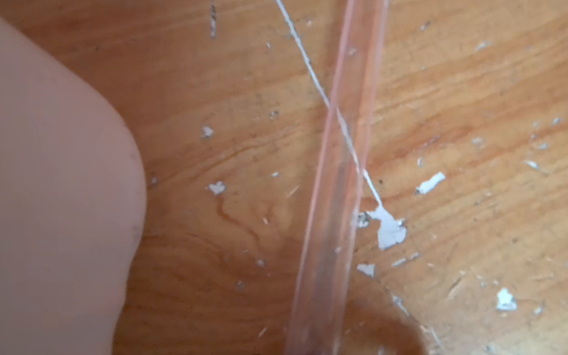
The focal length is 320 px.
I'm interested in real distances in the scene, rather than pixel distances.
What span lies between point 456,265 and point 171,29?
0.122m

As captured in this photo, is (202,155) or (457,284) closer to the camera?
(457,284)

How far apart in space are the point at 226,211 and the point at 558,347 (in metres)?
0.114

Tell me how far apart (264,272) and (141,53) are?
0.081 m

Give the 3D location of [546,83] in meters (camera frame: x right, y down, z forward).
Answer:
(0.093, -0.032, 0.097)

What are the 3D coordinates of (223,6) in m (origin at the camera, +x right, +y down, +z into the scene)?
(-0.019, -0.056, 0.121)

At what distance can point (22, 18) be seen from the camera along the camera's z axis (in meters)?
0.131

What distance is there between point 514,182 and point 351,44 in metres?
0.072

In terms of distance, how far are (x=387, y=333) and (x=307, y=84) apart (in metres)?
0.081

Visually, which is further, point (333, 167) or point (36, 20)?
point (36, 20)

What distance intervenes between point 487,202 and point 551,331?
43mm

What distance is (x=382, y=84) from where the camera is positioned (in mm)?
107

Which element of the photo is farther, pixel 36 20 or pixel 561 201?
pixel 36 20

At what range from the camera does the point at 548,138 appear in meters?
0.094

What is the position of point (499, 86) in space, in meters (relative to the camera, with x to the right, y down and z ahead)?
(0.075, -0.030, 0.100)

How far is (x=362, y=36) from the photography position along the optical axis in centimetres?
11.1

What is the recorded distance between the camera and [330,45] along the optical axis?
0.112 meters

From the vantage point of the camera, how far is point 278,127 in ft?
0.361

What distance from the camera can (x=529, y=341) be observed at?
0.085m

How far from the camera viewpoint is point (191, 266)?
0.107 m

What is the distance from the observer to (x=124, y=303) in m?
0.107
